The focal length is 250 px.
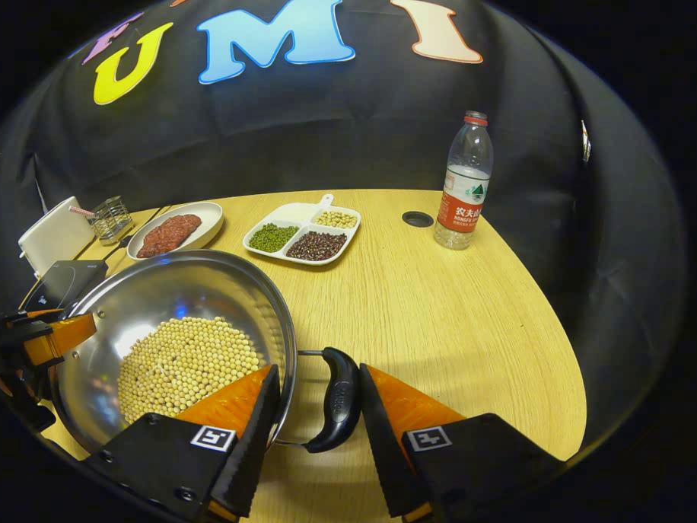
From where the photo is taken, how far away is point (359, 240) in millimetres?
370

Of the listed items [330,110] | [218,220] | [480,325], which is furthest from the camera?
[330,110]

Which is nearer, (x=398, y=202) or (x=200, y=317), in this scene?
(x=200, y=317)

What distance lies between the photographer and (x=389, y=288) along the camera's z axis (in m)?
0.285

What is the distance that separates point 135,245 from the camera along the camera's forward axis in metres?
0.340

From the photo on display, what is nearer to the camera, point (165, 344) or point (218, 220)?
point (165, 344)

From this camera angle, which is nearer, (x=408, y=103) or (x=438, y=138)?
(x=408, y=103)

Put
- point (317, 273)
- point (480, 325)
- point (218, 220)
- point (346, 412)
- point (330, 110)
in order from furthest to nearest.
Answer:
point (330, 110), point (218, 220), point (317, 273), point (480, 325), point (346, 412)

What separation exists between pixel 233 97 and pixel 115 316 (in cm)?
53.8

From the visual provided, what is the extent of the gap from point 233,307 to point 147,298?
4.54 inches

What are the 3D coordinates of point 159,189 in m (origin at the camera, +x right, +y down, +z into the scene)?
(-0.543, -0.247, 0.526)

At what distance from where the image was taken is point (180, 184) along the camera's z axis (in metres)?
0.521

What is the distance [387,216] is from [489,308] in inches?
10.19

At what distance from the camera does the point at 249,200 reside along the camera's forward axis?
522 millimetres

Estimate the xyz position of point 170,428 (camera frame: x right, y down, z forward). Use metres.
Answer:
(-0.061, 0.069, 0.049)

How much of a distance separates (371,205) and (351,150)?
154 millimetres

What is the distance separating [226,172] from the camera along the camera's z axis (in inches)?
20.15

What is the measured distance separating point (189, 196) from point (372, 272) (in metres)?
0.564

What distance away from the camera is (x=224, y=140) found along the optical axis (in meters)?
0.455

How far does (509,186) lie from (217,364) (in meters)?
0.680

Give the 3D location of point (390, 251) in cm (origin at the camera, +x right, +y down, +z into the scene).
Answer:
(6.1, -1.6, 34.7)

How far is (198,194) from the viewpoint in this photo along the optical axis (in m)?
0.546

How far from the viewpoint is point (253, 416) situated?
77 mm
